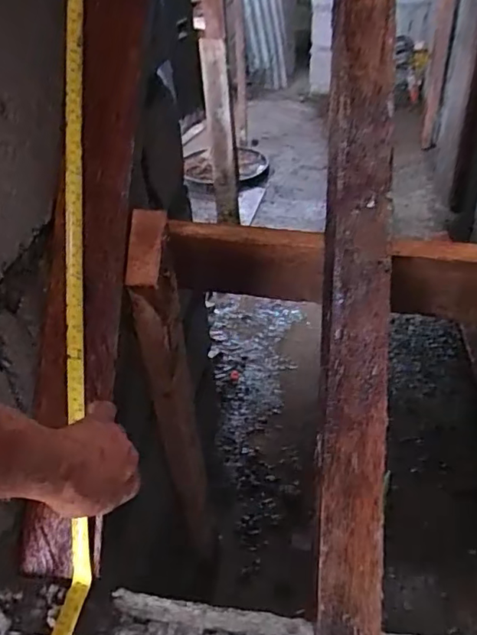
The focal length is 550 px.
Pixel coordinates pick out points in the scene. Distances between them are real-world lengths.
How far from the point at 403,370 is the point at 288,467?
58.7cm

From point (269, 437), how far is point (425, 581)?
544 mm

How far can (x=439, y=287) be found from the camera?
58.1 cm

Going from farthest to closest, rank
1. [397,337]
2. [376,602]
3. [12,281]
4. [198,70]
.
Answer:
[198,70], [397,337], [12,281], [376,602]

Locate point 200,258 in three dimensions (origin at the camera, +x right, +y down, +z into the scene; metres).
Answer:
(-0.041, -0.065, 0.619)

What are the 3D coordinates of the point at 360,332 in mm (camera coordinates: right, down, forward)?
(115, 15, 512)

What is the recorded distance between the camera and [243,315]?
2.053 metres

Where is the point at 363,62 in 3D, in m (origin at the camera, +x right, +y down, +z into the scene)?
(0.130, -0.263, 0.585)

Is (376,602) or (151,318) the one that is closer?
(376,602)

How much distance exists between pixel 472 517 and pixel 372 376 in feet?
3.390

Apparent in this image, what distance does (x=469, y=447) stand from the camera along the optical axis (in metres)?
1.451

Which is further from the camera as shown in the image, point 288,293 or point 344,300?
point 288,293

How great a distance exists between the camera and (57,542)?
0.536 m

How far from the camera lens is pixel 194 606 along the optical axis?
0.506 meters

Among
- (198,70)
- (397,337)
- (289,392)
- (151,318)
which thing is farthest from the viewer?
(198,70)

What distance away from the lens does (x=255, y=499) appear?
53.81 inches

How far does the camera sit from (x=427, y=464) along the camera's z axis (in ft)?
4.780

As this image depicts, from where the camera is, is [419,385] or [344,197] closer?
[344,197]

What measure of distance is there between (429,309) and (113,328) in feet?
1.122

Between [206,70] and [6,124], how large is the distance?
201.8cm

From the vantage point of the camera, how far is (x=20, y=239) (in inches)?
21.00

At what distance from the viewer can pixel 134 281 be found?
575 mm

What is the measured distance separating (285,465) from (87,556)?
3.241ft
